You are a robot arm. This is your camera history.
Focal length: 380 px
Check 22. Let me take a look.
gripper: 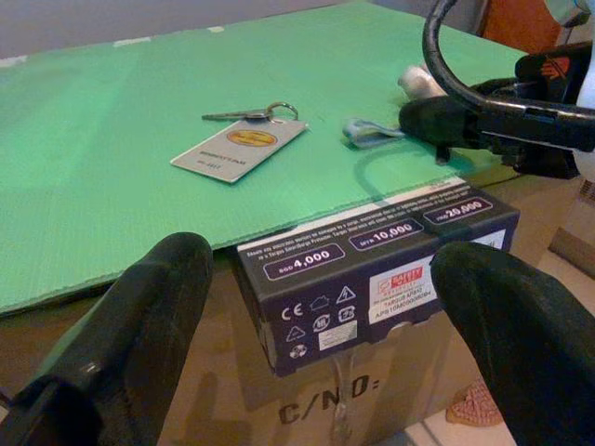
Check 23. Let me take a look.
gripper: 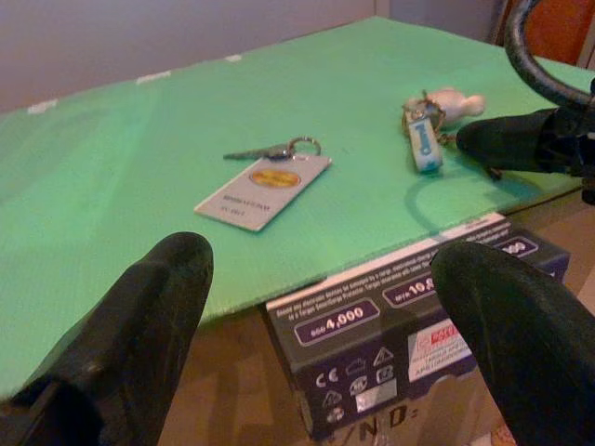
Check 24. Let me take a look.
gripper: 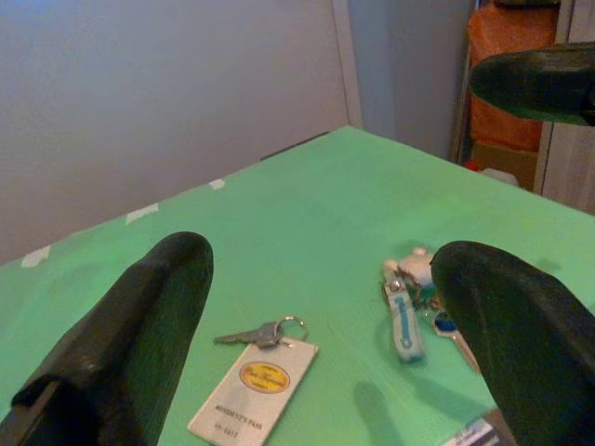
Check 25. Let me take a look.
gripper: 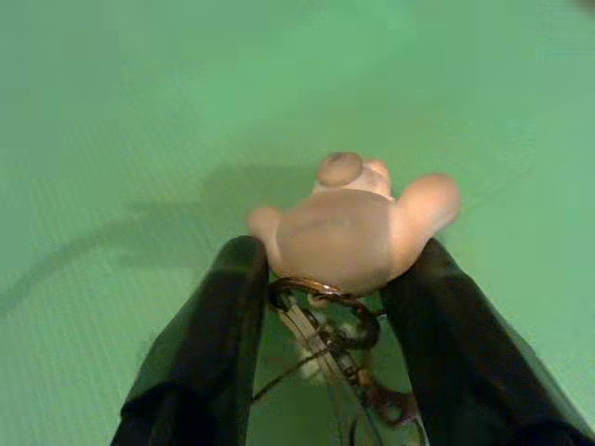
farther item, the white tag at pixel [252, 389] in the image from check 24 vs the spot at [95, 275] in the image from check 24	the spot at [95, 275] in the image from check 24
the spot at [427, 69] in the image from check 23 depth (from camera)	14.8 inches
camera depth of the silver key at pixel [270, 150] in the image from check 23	10.7 inches
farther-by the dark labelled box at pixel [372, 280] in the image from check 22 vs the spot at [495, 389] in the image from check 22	3.6 inches
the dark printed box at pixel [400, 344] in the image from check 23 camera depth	6.2 inches
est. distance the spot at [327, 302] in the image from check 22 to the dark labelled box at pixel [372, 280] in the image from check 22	0.9 inches
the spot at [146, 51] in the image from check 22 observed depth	18.0 inches
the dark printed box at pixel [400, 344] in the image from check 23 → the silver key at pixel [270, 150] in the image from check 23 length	6.5 inches
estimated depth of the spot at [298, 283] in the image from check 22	6.2 inches
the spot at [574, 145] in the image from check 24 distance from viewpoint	27.4 inches
